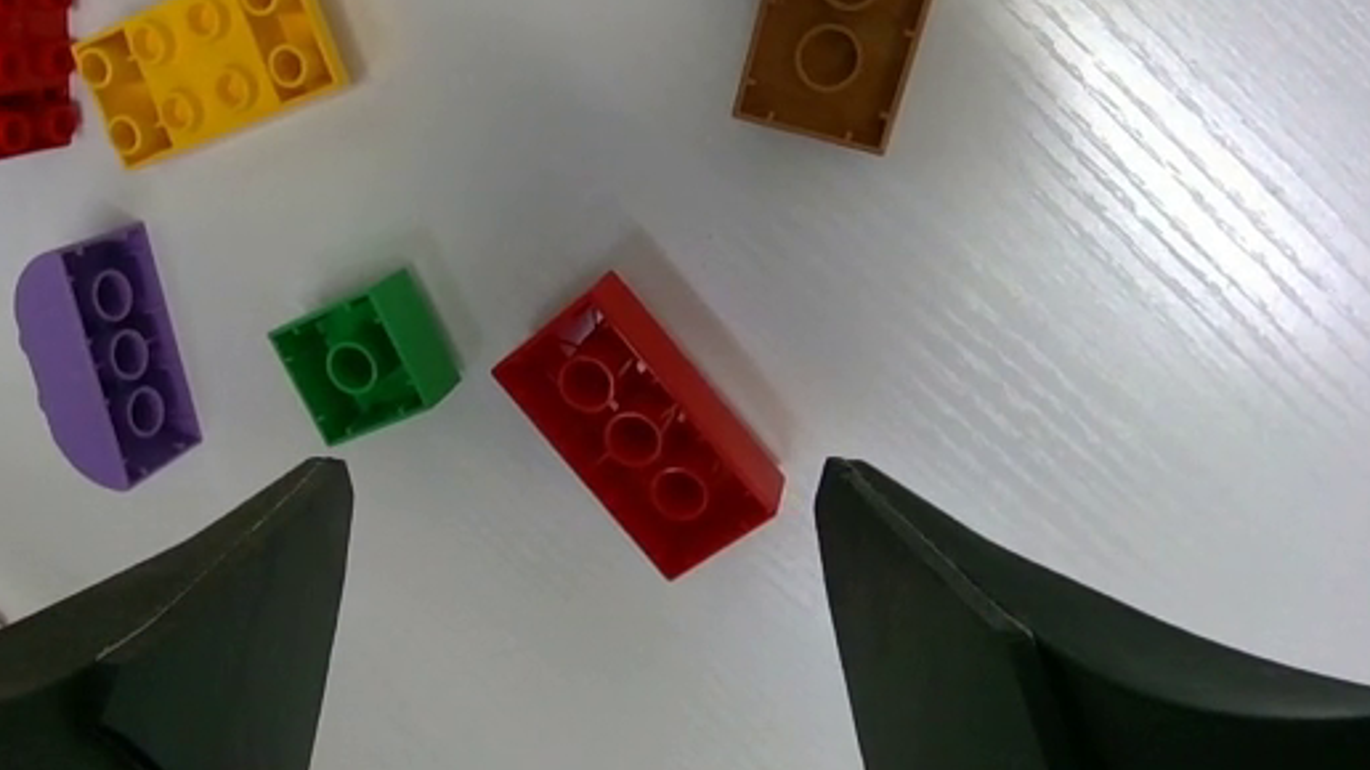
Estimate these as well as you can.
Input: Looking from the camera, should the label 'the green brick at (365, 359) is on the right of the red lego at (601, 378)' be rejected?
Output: Yes
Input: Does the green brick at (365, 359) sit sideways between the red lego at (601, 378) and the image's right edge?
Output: No
